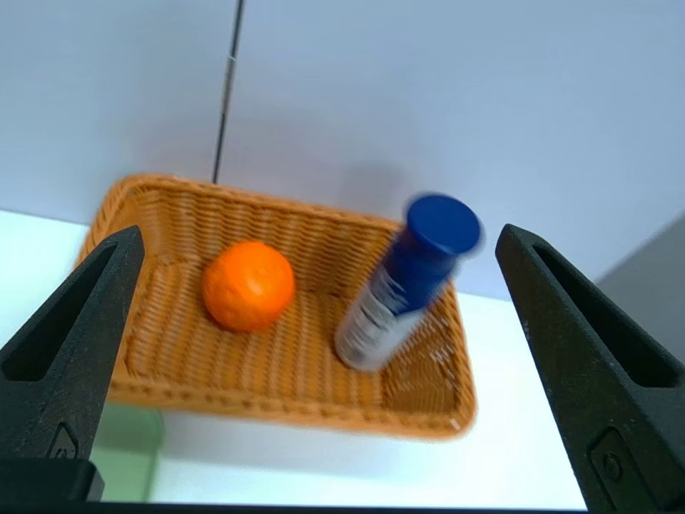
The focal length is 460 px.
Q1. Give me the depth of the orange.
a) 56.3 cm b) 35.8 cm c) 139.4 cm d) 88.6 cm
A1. b) 35.8 cm

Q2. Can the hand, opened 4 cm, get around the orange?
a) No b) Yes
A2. a) No

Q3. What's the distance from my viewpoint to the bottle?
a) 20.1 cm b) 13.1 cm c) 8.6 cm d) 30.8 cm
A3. d) 30.8 cm

